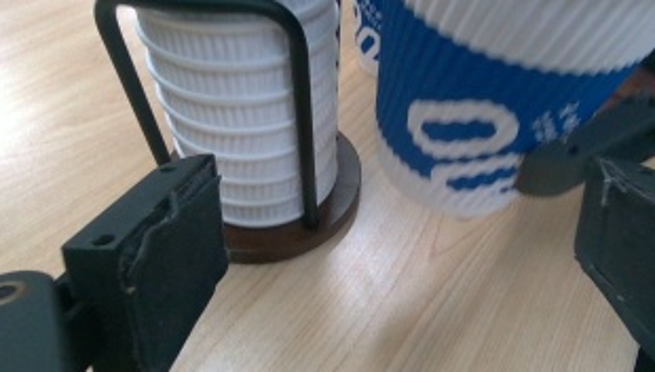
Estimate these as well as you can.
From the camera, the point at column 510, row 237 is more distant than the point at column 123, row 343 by 16.2 cm.
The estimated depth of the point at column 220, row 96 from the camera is 17.4 cm.
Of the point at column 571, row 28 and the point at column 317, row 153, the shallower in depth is the point at column 571, row 28.
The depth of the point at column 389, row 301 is 21.3 cm.
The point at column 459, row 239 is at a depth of 23.6 cm.
